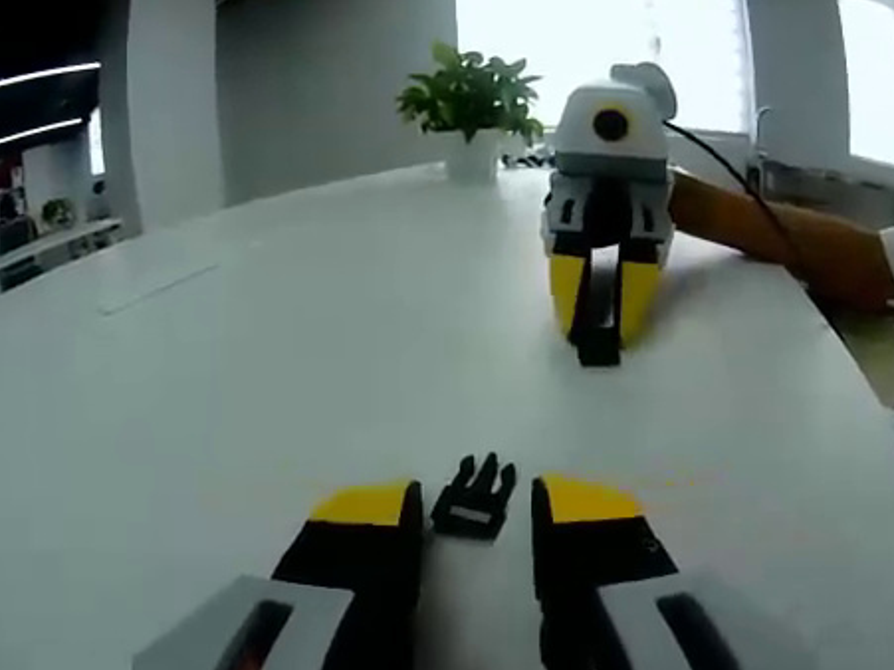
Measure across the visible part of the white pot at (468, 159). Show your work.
Physical size ≈ 11.8 cm
Opposite edges: (447, 156), (496, 156)
Size in the image = 496 − 447 = 49 px
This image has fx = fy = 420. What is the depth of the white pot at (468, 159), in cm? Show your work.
Depth = focal length × physical size ÷ size in the image = 420 × 11.8 ÷ 49 = 101.1 cm
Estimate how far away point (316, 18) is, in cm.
243.2
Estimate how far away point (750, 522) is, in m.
0.09
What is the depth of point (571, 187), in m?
0.28
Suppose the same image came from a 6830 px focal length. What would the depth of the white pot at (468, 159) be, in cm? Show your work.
Depth = focal length × physical size ÷ size in the image = 6830 × 11.8 ÷ 49 = 1644.8 cm
